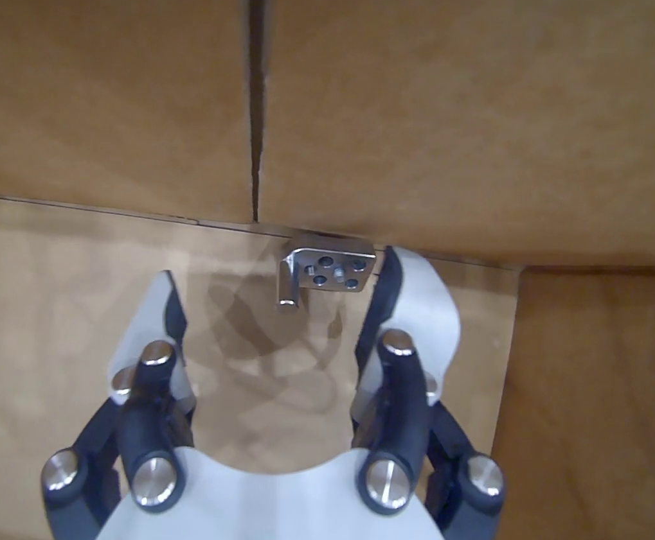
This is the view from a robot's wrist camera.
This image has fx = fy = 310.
If you measured straight from pixel column 470, row 368 to pixel column 586, row 393 with a ruler, what would you get? Answer in cm. Roughly is fine.
Answer:
5 cm
From the camera, how far is pixel column 586, row 393? Answer in cm. Roughly is fine.
Answer:
15 cm
Compare the depth of pixel column 514, row 418 and pixel column 184, row 237; which is closer to the camera?
Answer:
pixel column 184, row 237
